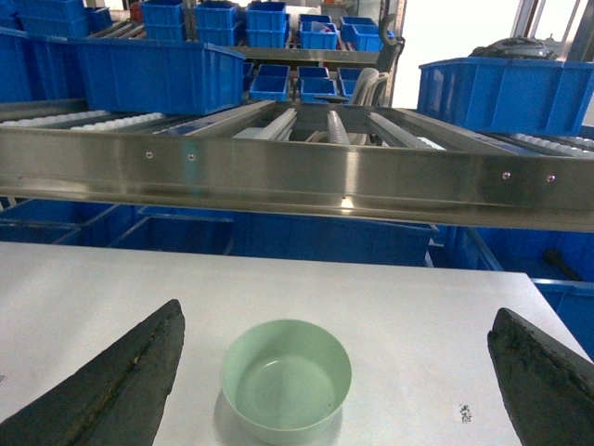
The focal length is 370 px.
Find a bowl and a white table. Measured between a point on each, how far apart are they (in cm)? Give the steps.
Bowl: pixel (288, 379), depth ≈ 38.5 cm
White table: pixel (418, 307), depth ≈ 49.6 cm
Gap across the image ≈ 17.6 cm
Depth gap = 49.6 - 38.5 = 11.1 cm
Total distance = sqrt(gap across the image^2 + depth gap^2) = sqrt(17.6^2 + 11.1^2) = 20.8 cm
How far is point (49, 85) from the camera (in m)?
0.947
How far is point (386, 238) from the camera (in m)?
0.873
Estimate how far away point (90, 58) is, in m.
0.884
